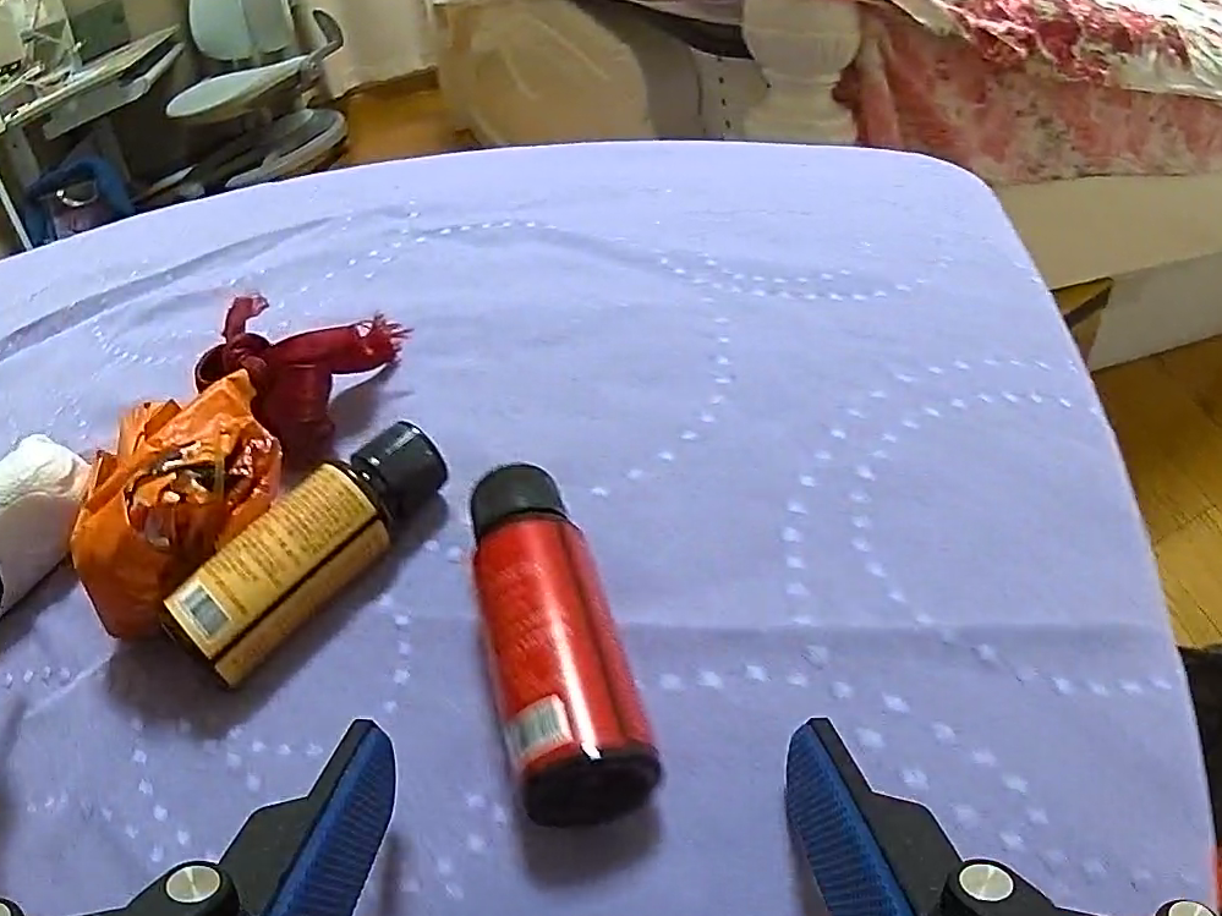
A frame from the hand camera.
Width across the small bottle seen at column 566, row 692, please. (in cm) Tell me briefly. That'd be about 2.2 cm.
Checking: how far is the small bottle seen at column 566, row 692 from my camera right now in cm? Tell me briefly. 11.5 cm or so.
